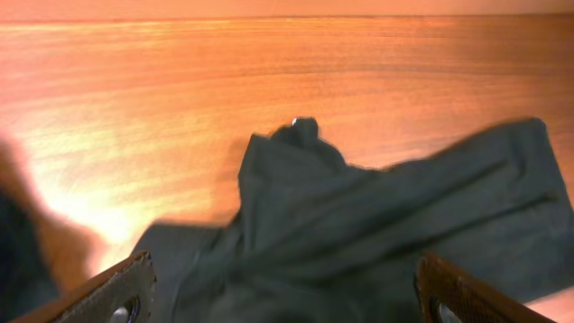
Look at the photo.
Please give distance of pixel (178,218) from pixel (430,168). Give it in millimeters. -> 339 mm.
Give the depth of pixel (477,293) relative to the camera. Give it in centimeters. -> 6.6 cm.
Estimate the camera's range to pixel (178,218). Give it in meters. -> 0.322 m.
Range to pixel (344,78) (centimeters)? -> 43.3 cm.
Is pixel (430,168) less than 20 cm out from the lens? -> No.
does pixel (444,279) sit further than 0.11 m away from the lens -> No.
